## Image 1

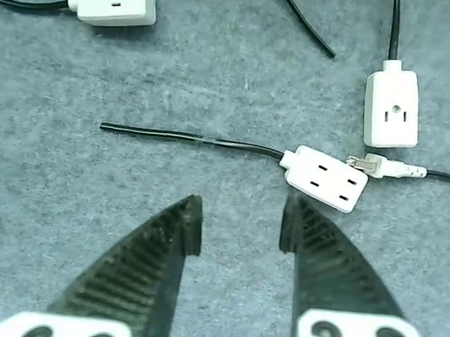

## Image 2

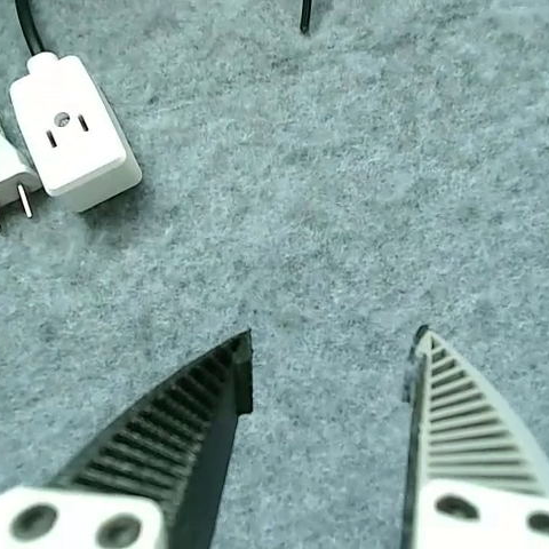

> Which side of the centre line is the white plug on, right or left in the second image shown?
left
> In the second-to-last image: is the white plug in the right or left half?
right
